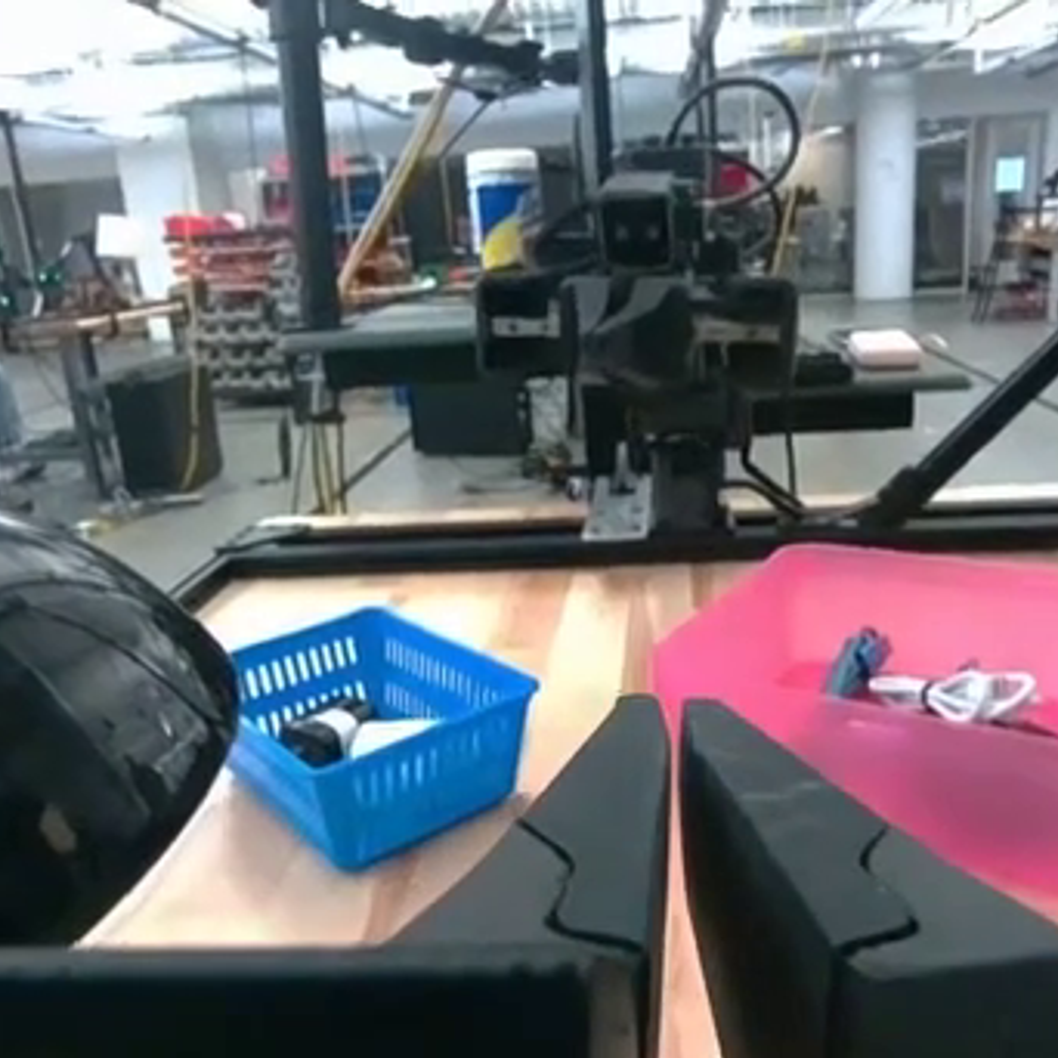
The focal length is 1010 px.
distance camera the blue basket at (369, 805)
Answer:
45 cm
Wider than 8.2 cm? I mean the blue basket at (369, 805). True or false?
Answer:
True
